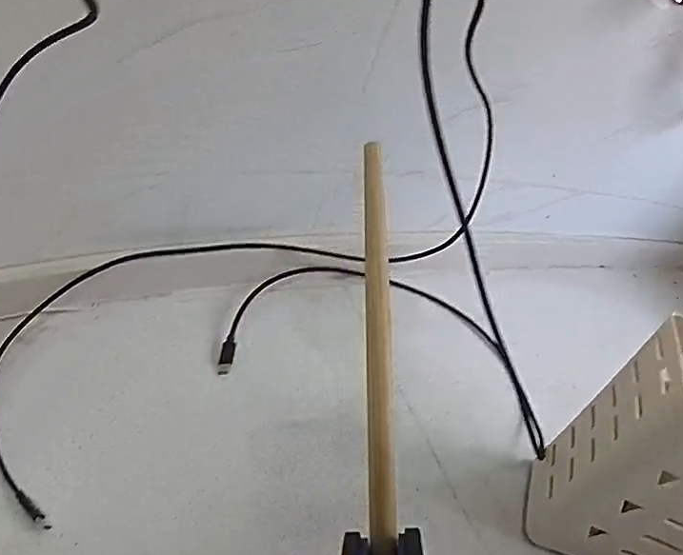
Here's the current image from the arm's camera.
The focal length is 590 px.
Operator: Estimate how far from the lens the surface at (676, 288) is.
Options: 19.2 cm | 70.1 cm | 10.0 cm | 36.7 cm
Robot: 70.1 cm
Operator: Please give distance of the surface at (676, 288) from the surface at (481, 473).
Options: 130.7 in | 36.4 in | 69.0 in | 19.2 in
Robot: 19.2 in
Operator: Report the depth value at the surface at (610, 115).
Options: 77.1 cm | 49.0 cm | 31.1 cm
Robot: 49.0 cm
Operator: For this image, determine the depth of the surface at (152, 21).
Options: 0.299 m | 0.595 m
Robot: 0.299 m
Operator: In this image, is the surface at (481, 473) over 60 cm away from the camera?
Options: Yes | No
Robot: No
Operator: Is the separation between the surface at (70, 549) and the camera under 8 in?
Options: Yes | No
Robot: No
